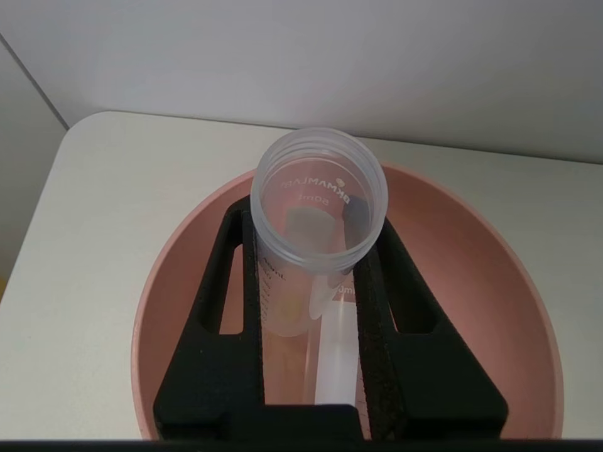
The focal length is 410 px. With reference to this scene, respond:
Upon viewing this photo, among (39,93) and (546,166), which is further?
(546,166)

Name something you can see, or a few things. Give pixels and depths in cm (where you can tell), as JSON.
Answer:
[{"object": "pink bowl", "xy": [460, 252], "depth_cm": 18.0}, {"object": "emptied clear test tube", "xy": [316, 213]}]

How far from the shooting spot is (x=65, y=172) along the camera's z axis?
0.794ft

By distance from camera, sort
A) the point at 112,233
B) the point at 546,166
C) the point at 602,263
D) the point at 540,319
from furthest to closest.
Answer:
1. the point at 546,166
2. the point at 602,263
3. the point at 112,233
4. the point at 540,319

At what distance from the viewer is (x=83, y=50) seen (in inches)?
8.21

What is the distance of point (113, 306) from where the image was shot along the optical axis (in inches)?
8.48

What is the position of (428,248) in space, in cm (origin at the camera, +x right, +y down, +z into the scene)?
(5.8, 1.1, 19.3)

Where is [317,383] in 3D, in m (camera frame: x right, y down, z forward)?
(0.006, 0.064, 0.165)

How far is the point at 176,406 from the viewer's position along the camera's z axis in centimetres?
6.5

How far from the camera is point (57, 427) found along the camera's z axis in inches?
7.53

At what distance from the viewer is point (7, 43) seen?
20.6 cm

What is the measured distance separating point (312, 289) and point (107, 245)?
0.526 ft

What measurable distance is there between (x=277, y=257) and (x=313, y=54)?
0.469ft

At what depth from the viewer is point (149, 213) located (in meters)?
0.24

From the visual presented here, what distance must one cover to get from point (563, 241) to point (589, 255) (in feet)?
0.05

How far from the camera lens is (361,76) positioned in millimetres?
220

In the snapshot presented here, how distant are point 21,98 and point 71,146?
0.155 ft

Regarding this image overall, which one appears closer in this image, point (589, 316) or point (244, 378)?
point (244, 378)
